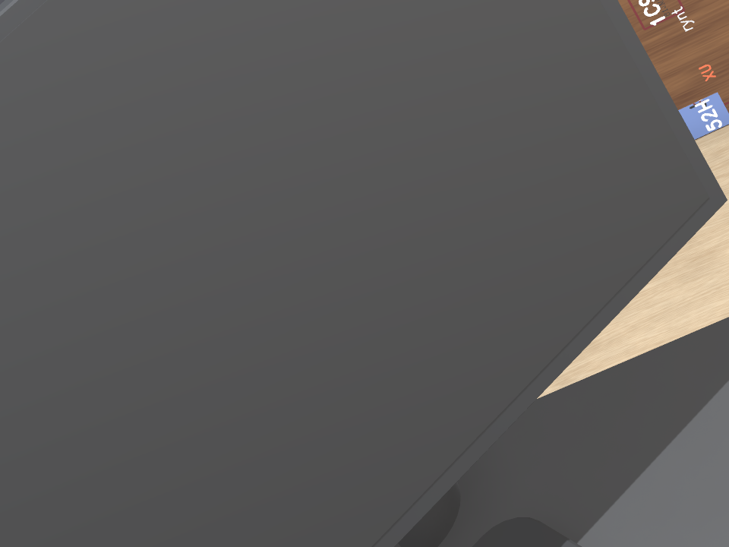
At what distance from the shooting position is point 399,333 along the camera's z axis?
3.077ft

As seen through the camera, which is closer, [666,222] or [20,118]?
[20,118]

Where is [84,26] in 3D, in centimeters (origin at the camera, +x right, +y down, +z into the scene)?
(-11.5, -10.1, 80.7)

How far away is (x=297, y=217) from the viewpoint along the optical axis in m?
0.889

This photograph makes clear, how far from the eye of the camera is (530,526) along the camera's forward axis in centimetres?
110.7

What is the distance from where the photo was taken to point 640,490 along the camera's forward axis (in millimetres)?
1097

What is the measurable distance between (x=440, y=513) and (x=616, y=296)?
207mm

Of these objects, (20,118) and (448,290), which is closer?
(20,118)

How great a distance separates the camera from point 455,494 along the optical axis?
3.813ft

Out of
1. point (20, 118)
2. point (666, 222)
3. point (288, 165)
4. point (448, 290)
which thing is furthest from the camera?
point (666, 222)

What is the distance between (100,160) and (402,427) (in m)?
0.219

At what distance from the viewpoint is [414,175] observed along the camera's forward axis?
3.012 feet

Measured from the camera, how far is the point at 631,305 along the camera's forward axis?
7.706ft

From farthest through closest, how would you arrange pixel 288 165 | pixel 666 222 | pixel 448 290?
1. pixel 666 222
2. pixel 448 290
3. pixel 288 165

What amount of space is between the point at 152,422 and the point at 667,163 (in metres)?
0.304

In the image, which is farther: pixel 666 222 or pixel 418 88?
pixel 666 222

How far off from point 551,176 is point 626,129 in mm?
50

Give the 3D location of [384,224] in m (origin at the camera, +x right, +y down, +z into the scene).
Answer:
(0.009, -0.023, 0.916)

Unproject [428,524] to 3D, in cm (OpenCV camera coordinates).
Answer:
(3.7, 14.6, 114.0)

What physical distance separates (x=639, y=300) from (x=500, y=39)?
145.6cm

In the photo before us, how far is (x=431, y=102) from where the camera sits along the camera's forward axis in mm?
912

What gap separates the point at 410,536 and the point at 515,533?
2.55 inches

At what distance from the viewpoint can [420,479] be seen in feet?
3.180
